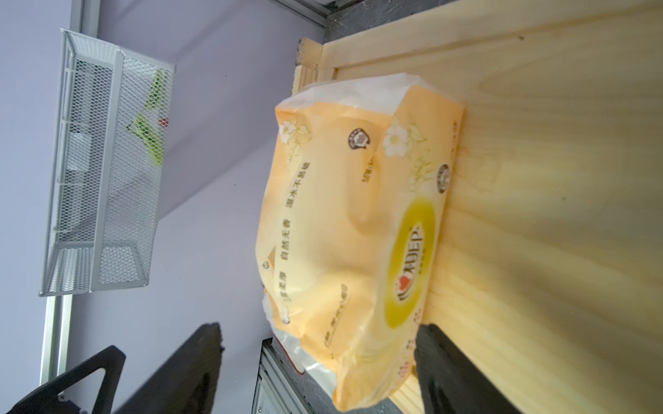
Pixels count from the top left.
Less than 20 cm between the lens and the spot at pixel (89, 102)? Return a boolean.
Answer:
false
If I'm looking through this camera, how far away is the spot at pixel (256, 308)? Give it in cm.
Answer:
~64.2 cm
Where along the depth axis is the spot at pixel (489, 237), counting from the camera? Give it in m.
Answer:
~0.112 m
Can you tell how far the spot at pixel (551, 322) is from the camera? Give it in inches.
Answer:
~3.9 in
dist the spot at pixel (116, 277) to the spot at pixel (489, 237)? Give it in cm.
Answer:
~38.4 cm
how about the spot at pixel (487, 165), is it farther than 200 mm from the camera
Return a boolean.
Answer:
false
